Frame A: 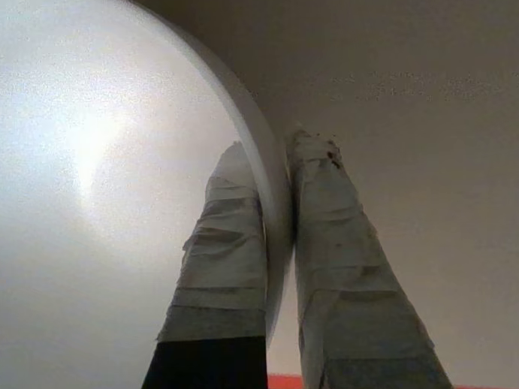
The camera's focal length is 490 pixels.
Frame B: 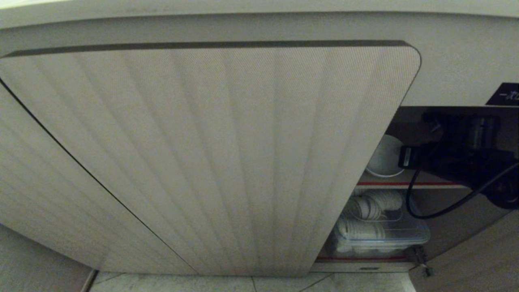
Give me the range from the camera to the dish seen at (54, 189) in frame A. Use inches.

about 6.5 in

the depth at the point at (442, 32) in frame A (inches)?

about 7.9 in

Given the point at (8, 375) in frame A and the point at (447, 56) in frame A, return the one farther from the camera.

the point at (447, 56) in frame A

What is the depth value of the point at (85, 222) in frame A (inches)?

about 6.6 in

